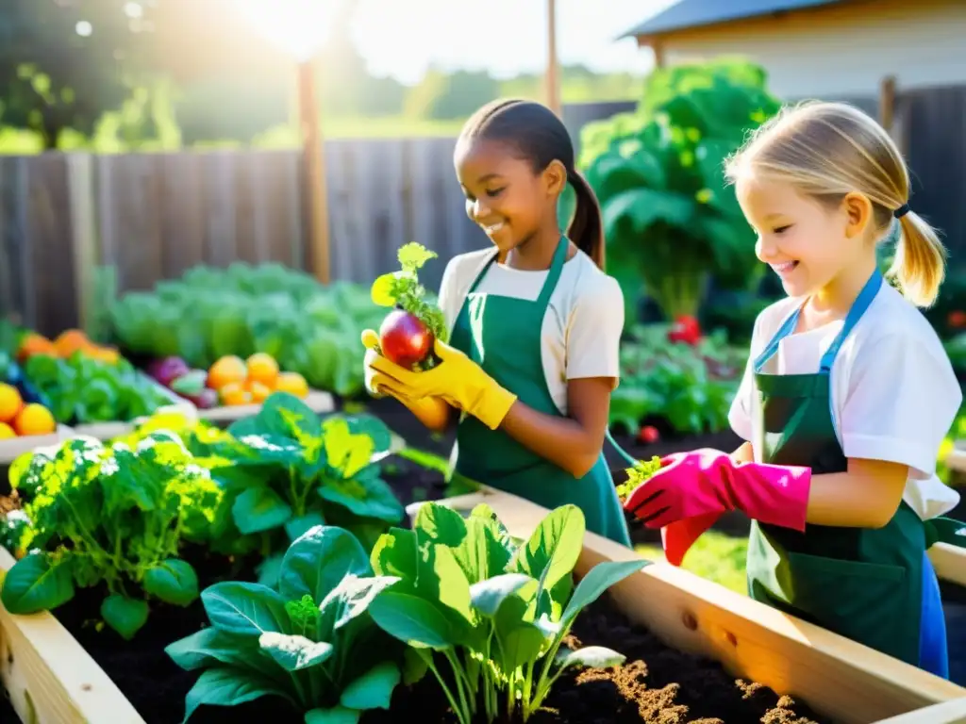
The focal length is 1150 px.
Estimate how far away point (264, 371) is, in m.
5.332
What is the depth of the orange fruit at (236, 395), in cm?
508.2
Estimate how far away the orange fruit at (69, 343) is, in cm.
607.0
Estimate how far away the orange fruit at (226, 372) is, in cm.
530.1
